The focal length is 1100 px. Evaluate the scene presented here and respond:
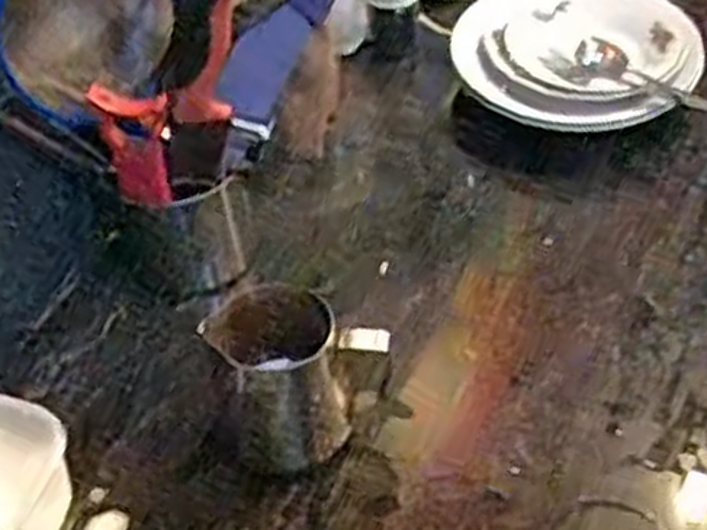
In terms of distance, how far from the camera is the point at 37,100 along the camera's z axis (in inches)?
30.35

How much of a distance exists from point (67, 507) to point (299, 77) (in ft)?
1.137

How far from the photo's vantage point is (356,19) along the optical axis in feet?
3.677

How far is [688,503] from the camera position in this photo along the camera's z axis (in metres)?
0.730

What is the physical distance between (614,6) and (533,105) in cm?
14.6

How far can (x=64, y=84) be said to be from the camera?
0.772 metres

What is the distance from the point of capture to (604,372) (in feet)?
2.672

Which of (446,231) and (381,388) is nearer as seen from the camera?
(381,388)

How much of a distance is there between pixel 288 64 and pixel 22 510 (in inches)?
14.26

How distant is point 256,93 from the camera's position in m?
0.803

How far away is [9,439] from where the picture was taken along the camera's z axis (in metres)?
0.731

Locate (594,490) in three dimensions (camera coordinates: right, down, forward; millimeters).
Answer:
(165, 154, 740)

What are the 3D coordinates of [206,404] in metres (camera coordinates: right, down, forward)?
(-0.103, 0.099, 0.783)

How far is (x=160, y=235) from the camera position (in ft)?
2.769

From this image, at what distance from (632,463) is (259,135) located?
1.171 ft

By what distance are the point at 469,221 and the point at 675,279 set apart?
175mm

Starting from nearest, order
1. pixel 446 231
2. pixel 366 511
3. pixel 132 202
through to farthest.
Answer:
pixel 366 511 < pixel 132 202 < pixel 446 231

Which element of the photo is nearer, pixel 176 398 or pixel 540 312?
pixel 176 398

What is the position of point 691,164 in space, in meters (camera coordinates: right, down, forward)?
(0.316, -0.093, 1.024)

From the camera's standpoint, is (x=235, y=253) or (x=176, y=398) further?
(x=235, y=253)

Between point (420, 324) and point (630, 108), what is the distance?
291 mm

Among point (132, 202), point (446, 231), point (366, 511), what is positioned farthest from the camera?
point (446, 231)

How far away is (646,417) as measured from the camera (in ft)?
2.571
